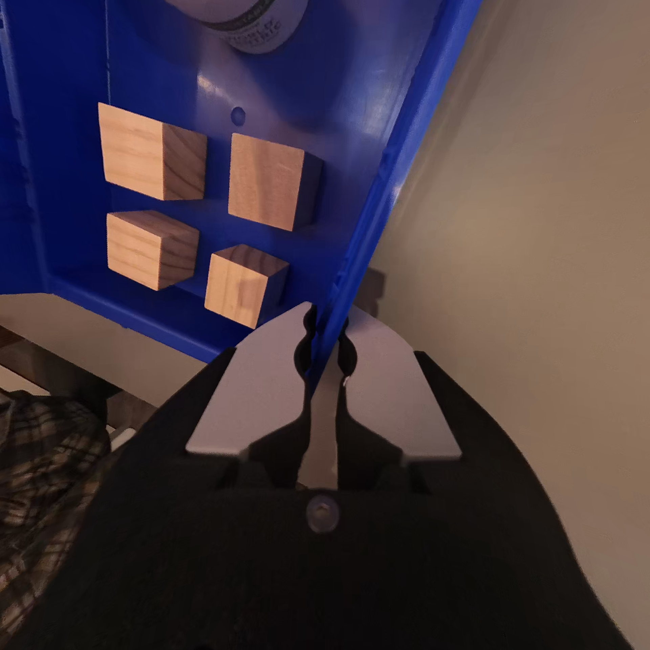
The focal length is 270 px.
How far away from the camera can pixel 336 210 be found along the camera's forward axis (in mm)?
165

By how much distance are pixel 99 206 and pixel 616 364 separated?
0.369 meters

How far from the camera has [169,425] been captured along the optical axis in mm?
68

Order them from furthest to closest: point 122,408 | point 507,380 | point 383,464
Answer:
1. point 122,408
2. point 507,380
3. point 383,464

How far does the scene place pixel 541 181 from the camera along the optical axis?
148mm

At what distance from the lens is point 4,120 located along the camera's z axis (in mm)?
142

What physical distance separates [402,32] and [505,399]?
231 mm

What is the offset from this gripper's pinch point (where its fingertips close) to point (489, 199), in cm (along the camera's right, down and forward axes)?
(9.5, -6.3, 1.3)

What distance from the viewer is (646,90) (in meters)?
0.126

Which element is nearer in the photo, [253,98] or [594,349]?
[253,98]

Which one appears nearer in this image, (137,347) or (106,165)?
(106,165)

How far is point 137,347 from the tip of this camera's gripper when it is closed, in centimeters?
23.1

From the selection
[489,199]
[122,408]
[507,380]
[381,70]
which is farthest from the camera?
[122,408]

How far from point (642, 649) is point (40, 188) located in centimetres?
65.6

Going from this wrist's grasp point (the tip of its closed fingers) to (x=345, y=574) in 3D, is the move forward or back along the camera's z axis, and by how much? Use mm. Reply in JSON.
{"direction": "back", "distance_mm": 102}

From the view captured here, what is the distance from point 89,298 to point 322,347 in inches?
7.06

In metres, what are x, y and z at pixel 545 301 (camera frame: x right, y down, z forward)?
(0.138, -0.015, 0.171)

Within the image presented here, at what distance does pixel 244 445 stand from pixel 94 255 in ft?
0.742

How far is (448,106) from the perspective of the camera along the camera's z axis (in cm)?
14.4

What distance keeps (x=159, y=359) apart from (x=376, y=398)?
0.267 meters

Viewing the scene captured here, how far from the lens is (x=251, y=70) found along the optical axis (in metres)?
0.150

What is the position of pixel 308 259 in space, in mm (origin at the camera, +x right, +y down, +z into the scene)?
(-11, -43, 181)

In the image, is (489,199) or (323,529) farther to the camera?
(489,199)

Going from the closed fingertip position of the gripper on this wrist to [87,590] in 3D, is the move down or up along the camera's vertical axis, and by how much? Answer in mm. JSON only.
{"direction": "down", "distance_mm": 49}

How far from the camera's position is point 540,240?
15.9 cm

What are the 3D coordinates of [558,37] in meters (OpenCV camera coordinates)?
(0.107, -0.132, 0.125)

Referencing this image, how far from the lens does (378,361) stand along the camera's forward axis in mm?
90
